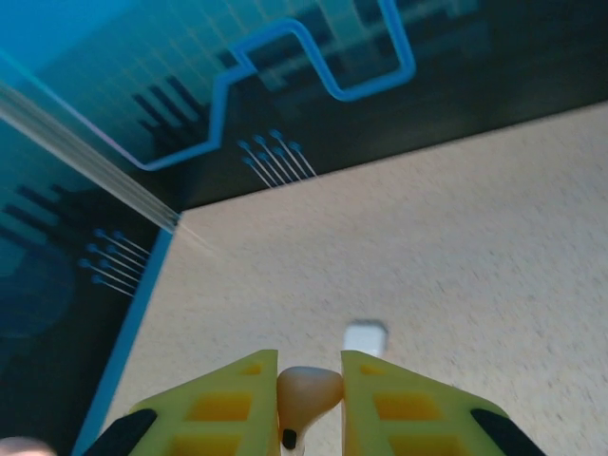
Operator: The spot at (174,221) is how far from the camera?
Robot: about 94.9 centimetres
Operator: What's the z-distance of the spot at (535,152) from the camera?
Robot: about 53.5 centimetres
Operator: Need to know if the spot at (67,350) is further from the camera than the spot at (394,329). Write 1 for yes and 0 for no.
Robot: 1
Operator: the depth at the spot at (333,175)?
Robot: about 72.4 centimetres
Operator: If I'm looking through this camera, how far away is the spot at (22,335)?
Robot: about 65.4 centimetres
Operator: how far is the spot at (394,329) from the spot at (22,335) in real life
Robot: about 64.5 centimetres
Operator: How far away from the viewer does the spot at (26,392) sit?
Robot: about 64.5 centimetres
